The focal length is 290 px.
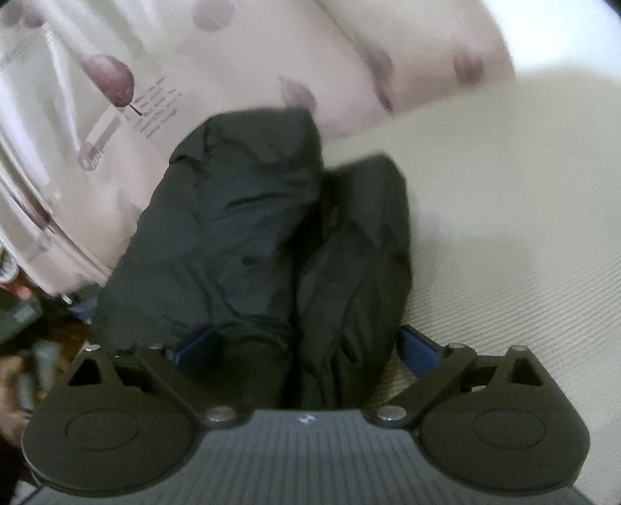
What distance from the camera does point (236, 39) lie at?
30.9cm

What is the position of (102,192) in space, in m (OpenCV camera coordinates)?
(-0.494, -0.171, 0.541)

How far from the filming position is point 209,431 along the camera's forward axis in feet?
0.168

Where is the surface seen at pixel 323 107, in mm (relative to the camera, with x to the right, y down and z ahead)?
(20, -244, 403)

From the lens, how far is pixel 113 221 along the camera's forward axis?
0.598 metres

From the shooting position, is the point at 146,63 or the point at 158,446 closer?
the point at 158,446

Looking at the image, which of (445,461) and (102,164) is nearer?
(445,461)

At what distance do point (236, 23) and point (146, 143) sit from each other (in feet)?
0.930

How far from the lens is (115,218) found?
1.948 ft

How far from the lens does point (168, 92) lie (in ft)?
1.227

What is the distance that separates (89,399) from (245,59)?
1.437 ft

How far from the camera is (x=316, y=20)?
0.283 metres

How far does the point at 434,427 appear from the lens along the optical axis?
0.161 ft

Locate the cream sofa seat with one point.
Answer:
[505, 202]

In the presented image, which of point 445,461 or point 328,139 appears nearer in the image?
point 445,461

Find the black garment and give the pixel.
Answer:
(272, 241)

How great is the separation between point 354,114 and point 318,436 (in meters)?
0.456

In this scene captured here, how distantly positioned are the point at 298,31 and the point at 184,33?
0.565ft

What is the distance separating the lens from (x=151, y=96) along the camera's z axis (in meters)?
0.378
